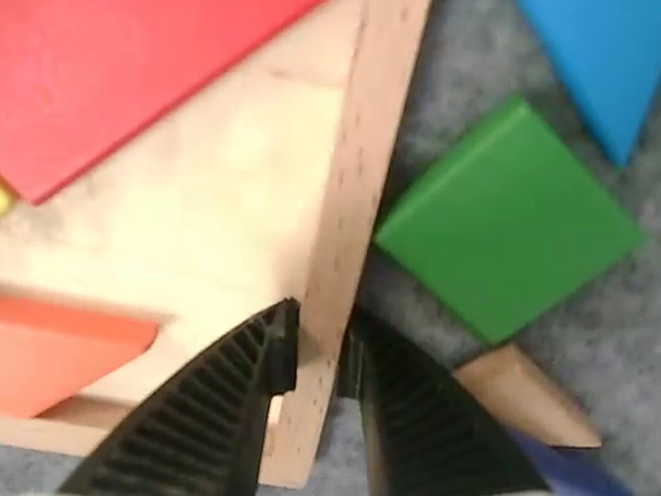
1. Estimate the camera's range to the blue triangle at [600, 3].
8 cm.
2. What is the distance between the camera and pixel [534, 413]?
12 cm.
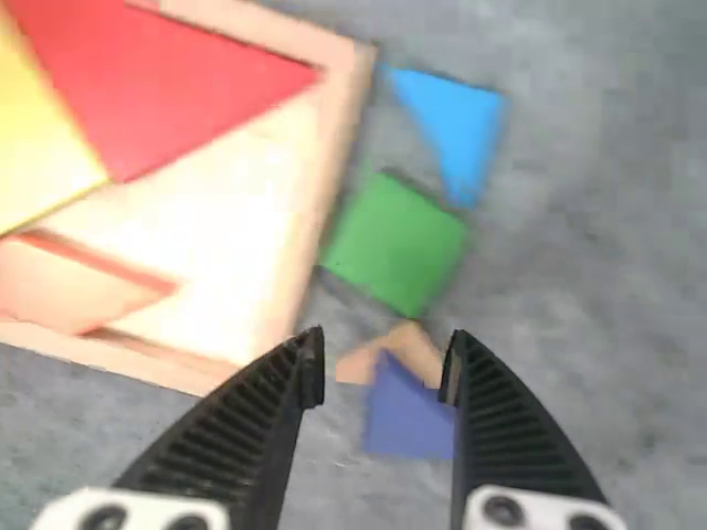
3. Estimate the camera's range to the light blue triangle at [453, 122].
15 cm.
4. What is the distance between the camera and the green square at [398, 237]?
16 cm.
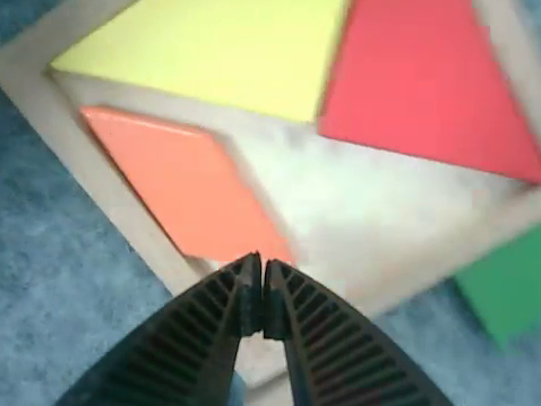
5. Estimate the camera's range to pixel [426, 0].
13 cm.
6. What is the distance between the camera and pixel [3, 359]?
17 cm.
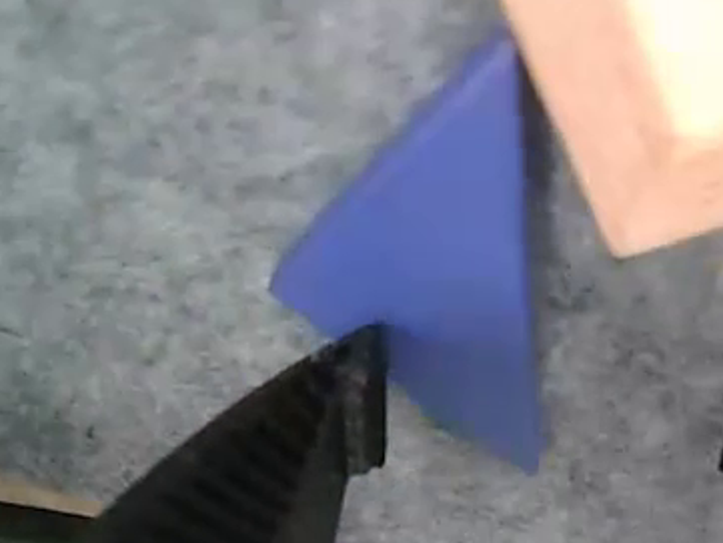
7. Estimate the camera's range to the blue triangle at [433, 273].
12 cm.
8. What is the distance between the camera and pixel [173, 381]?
14 cm.
